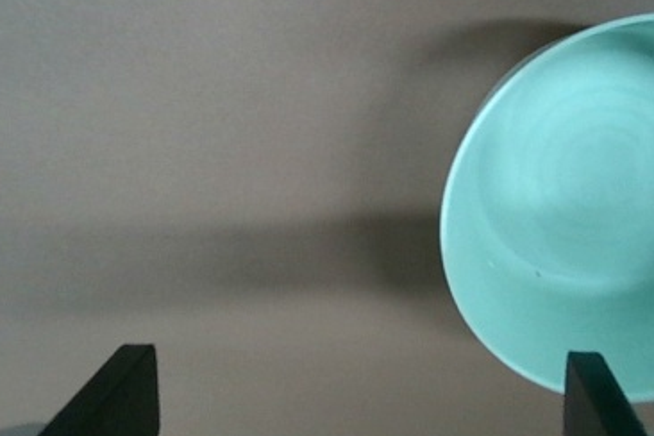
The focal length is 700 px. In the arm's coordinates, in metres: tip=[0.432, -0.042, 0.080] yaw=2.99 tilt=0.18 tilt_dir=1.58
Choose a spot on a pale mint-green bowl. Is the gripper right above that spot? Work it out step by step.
Pale mint-green bowl: at (653, 208)
Where the gripper would land: (369, 243)
Gap right in the picture: about 0.100 m
Gap up in the picture: about 0.010 m
Picture right, in the arm's axes = (cos(yaw), sin(yaw)) = (cos(2.99), sin(2.99)) = (-0.989, 0.151)
Picture up, in the arm's axes = (-sin(yaw), cos(yaw)) = (-0.151, -0.989)
Move = gap right * picture right + gap up * picture up = 0.100 * (-0.989, 0.151) + 0.010 * (-0.151, -0.989) = (-0.100, 0.005) m
New position = tip + move = (0.432, -0.042) + (-0.100, 0.005) = (0.332, -0.037) m
Distance to move = sqrt((-0.100)^2 + 0.005^2) = 0.100 m
Lined up (within 0.02 m)? 0.100 >= 0.02, so no
